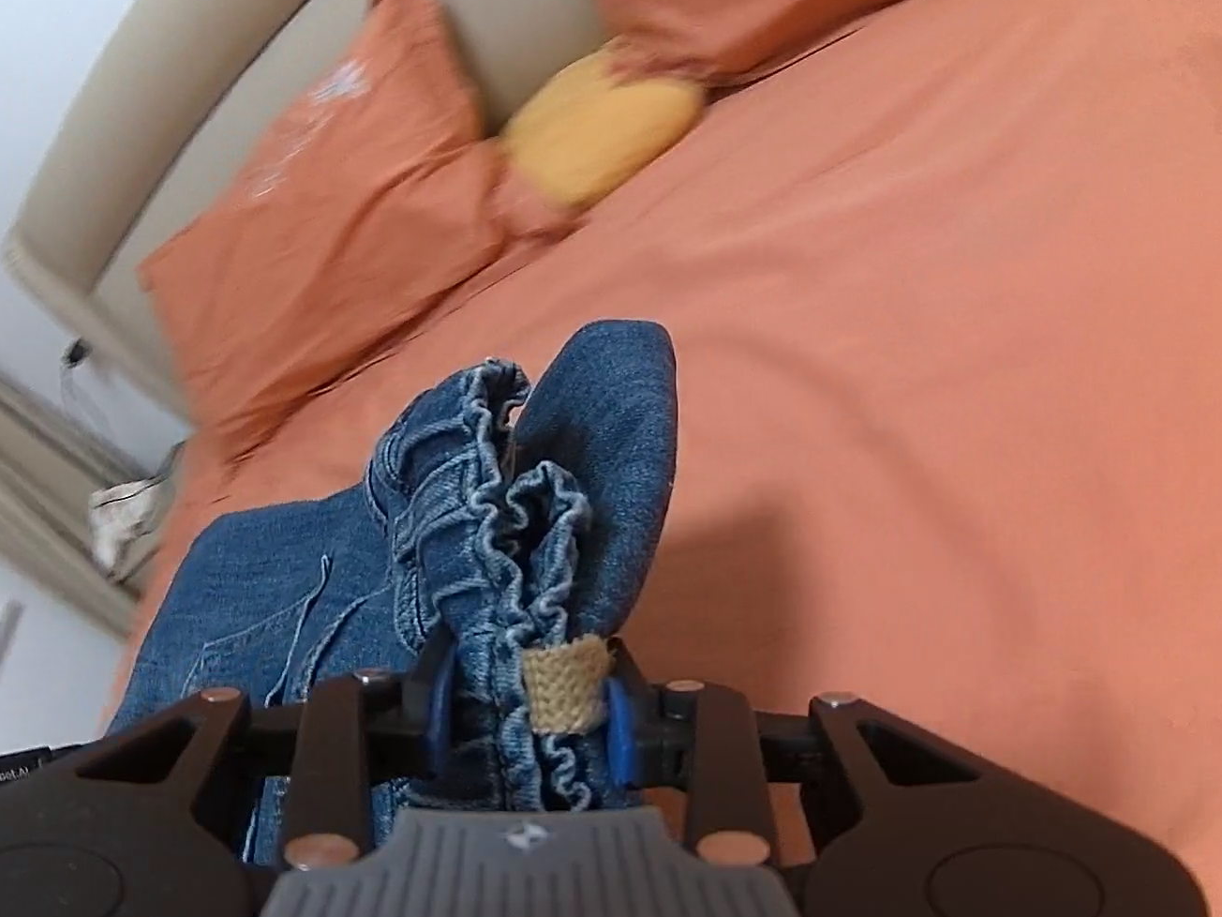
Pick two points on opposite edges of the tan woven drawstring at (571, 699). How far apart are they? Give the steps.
True size ≈ 1.6 cm
Edges: (564, 643), (577, 735)
Size in pixels = √((577 − 564)² + (735 − 643)²) = 93 px
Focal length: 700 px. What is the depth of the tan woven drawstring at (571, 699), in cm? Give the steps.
Distance = focal length × true size / size in pixels = 700 × 1.6 / 93 = 12.0 cm
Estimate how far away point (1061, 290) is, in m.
0.274
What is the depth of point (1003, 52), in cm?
36.4
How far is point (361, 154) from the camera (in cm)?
72.2
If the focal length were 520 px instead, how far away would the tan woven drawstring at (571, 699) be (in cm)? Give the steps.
Distance = focal length × true size / size in pixels = 520 × 1.6 / 93 = 8.9 cm
